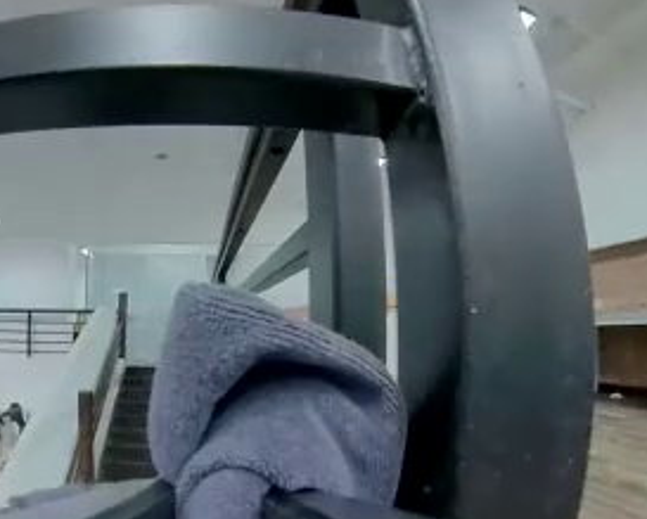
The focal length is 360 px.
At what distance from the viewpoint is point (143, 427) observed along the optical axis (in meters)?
4.22

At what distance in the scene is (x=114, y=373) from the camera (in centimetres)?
482.6

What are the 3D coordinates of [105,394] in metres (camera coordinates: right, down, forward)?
(-3.007, 1.905, 4.167)

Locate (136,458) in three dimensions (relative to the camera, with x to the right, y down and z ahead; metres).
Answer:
(-2.303, 2.588, 3.732)

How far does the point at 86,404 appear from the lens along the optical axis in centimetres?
332.4

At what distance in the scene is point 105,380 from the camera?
425.2 cm

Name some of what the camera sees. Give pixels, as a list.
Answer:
- cloth (257,420)
- post (458,183)

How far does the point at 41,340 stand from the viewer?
499.1 cm

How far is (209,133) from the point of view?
17.075 ft

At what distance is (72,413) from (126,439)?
1.25 meters

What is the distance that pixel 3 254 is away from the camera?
5.11 metres

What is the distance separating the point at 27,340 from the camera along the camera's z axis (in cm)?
482.1
